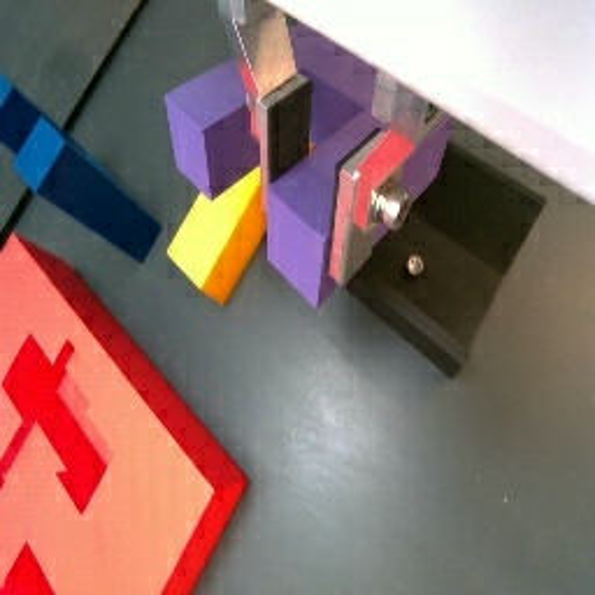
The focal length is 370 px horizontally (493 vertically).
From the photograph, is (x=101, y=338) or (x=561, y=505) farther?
(x=101, y=338)

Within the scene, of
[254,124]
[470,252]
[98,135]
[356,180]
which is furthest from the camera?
[98,135]

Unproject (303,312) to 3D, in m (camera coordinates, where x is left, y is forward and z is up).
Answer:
(-0.009, 0.263, -0.007)

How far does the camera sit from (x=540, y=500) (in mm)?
203

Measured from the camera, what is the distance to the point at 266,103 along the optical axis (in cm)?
13.7

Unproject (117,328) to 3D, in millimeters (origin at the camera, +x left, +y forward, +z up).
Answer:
(140, 292, -17)

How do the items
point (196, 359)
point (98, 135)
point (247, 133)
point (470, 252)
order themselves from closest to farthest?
point (247, 133), point (470, 252), point (196, 359), point (98, 135)

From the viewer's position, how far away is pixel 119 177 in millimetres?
339

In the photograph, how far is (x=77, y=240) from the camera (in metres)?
0.338

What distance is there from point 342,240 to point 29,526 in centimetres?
24.3

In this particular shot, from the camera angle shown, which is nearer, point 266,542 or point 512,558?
point 512,558

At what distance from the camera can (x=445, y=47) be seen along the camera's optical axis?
2.57 inches

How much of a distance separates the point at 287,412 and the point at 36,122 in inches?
9.61

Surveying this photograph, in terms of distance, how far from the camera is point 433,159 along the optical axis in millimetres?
193

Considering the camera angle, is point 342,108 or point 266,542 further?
point 266,542

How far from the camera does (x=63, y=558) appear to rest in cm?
21.8

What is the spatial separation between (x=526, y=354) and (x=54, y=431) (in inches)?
12.64

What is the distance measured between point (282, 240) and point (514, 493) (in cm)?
17.4

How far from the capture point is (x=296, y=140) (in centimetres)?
15.7

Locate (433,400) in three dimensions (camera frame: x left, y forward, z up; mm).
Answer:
(-90, 228, -48)

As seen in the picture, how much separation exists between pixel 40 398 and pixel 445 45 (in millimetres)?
319

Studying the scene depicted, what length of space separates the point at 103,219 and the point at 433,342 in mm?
232

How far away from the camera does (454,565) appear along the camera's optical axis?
208 mm
